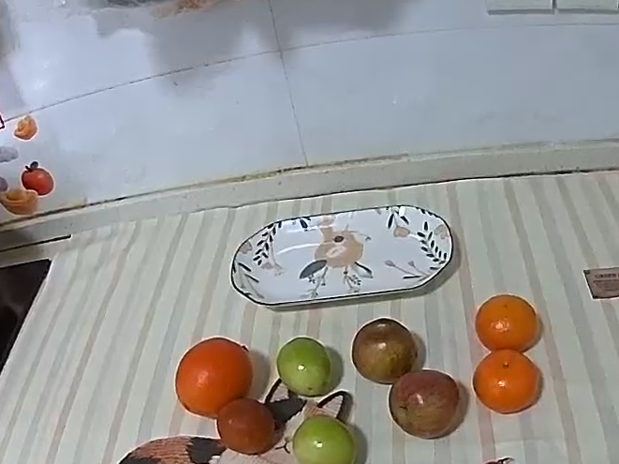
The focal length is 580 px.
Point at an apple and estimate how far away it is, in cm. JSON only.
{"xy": [322, 442], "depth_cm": 51.8}
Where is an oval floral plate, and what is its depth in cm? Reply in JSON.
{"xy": [369, 252], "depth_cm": 73.6}
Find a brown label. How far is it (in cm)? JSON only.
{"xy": [609, 281], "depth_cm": 66.0}
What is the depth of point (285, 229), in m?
0.770
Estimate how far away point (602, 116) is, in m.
0.760
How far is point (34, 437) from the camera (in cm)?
61.2
